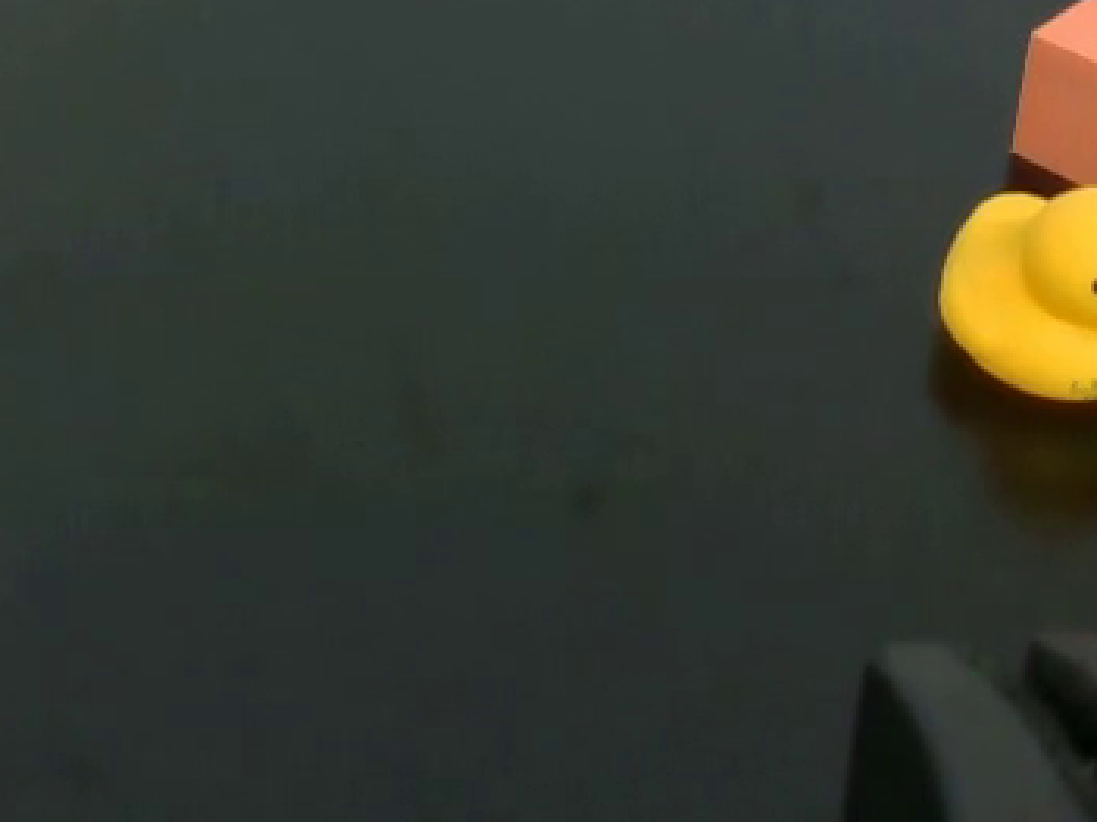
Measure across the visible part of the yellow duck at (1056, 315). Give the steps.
True span ≈ 4.5 cm
Opposite edges: (1056, 198), (1056, 398)
Span in pixels = 398 − 198 = 200 px
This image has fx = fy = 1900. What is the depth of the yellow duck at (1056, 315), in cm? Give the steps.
Depth = focal length × true span ÷ span in pixels = 1900 × 4.5 ÷ 200 = 42.8 cm
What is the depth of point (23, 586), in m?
0.42
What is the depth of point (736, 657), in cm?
38.9
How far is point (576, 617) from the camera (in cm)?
40.1
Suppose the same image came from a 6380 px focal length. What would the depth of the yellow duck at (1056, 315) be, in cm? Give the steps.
Depth = focal length × true span ÷ span in pixels = 6380 × 4.5 ÷ 200 = 143.6 cm
